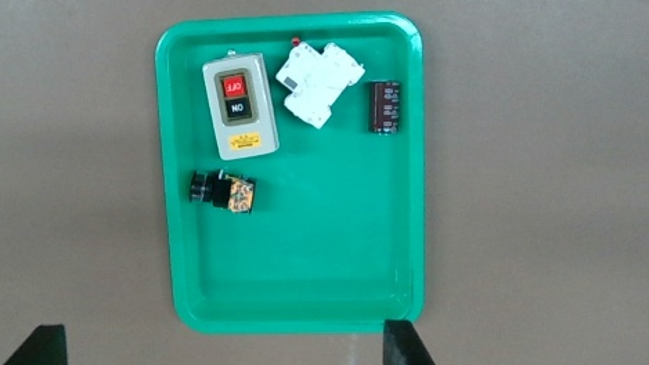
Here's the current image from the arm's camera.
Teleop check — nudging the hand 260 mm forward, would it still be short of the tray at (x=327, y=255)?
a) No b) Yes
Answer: b)
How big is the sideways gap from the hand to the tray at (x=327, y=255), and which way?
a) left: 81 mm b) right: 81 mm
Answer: b)
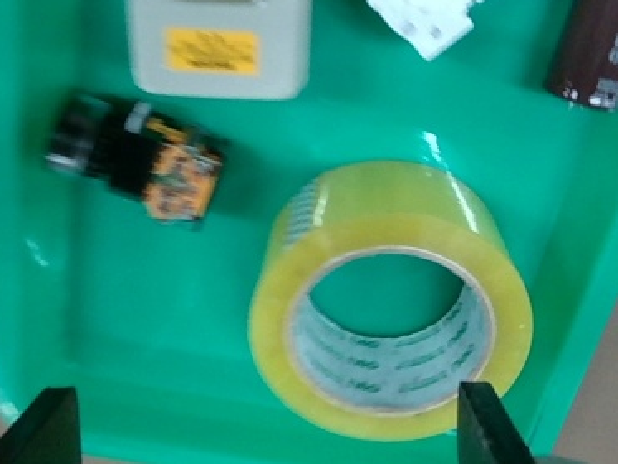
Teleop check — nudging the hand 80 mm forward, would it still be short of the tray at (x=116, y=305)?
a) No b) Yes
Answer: b)
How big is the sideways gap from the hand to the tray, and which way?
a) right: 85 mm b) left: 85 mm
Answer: b)
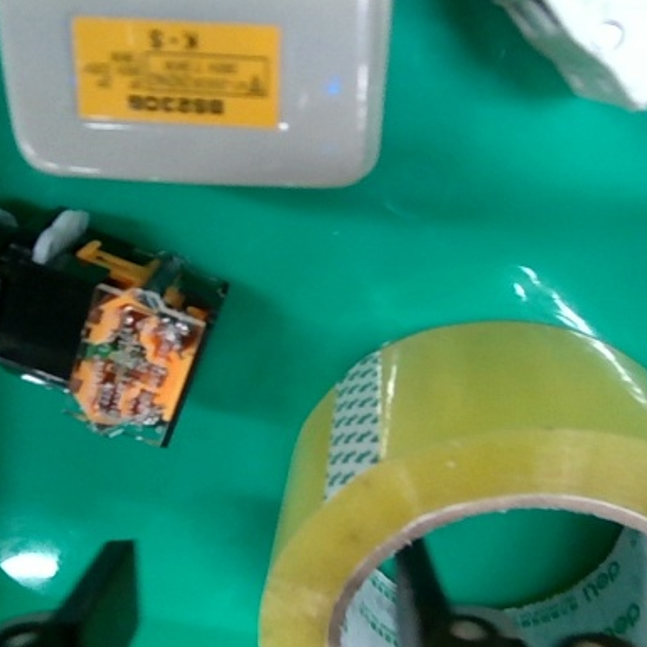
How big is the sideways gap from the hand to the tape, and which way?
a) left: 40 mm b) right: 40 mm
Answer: b)
